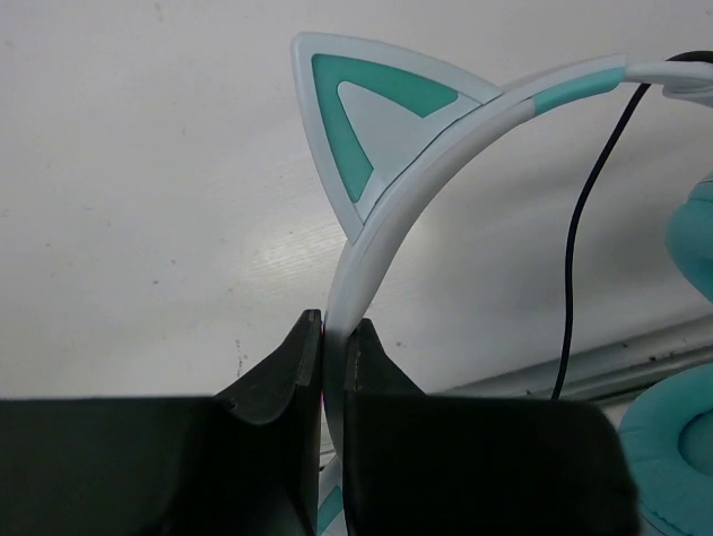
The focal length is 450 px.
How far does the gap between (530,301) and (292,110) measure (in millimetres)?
236

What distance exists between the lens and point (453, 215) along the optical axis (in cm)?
33.5

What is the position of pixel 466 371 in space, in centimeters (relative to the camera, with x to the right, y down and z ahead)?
(8.5, 8.0, 34.3)

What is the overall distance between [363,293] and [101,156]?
14.48 inches

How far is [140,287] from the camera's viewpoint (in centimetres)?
39.3

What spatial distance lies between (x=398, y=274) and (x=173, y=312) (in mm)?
201

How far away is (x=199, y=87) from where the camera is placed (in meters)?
0.367

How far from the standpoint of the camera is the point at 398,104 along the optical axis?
0.365 ft

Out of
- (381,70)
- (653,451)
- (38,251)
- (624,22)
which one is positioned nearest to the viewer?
(381,70)

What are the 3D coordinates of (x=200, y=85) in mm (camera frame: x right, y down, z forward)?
(-129, -151, 367)

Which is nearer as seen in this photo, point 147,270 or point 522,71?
point 522,71

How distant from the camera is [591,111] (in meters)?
0.310

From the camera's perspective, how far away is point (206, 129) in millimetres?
369

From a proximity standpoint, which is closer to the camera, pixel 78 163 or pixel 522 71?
pixel 522 71

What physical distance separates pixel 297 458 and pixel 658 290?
1.090ft

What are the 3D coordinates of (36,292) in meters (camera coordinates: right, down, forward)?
(-0.302, 0.023, 0.414)

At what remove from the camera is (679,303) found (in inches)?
12.15

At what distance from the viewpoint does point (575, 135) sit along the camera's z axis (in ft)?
1.029

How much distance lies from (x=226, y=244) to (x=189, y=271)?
0.140 ft

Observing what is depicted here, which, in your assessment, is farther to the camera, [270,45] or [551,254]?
[270,45]

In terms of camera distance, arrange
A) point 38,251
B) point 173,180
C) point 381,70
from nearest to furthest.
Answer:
point 381,70
point 173,180
point 38,251

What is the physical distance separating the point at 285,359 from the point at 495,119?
0.077m

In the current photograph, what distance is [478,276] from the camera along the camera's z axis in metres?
0.335
